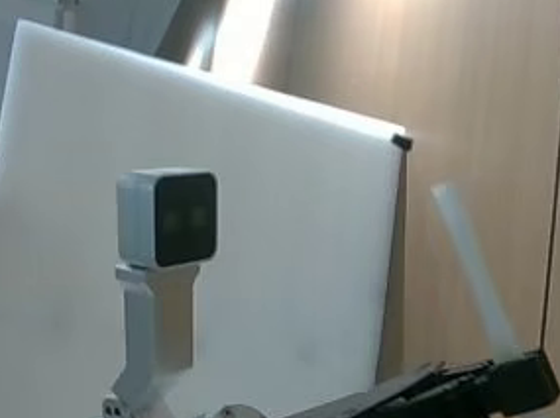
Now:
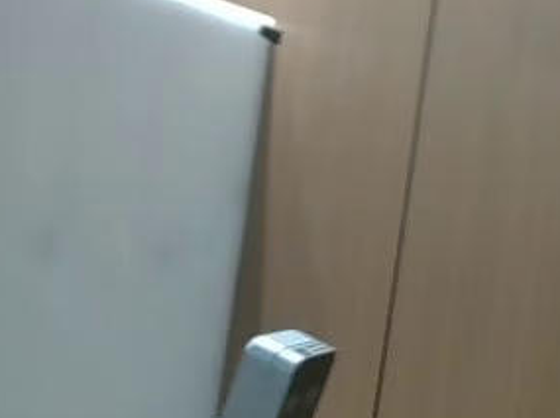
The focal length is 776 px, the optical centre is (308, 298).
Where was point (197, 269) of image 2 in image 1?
[336, 369]
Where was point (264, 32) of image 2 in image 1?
[396, 140]
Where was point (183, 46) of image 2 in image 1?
[320, 157]
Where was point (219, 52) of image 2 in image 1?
[353, 160]
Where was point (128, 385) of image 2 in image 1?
out of view
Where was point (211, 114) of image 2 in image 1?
[347, 219]
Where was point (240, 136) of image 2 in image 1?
[375, 238]
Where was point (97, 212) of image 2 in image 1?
[241, 315]
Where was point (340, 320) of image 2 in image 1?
hidden
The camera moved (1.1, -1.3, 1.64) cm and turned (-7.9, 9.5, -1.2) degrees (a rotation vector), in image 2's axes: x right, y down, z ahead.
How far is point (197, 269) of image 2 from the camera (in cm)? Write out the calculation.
Match in image 1: (336, 369)
Lens distortion: small
Without the rotation = (336, 369) rotated by (7.9, -9.5, 1.2) degrees = (206, 261)
Disparity in x = 206 - 197 = 9 px, too small to triangulate
Estimated depth ~ 107.0 cm
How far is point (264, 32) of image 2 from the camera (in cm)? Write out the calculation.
Match in image 1: (396, 140)
Lens distortion: small
Without the rotation = (396, 140) rotated by (7.9, -9.5, 1.2) degrees = (272, 26)
Disparity in x = 272 - 264 = 8 px, too small to triangulate
Estimated depth ~ 109.3 cm
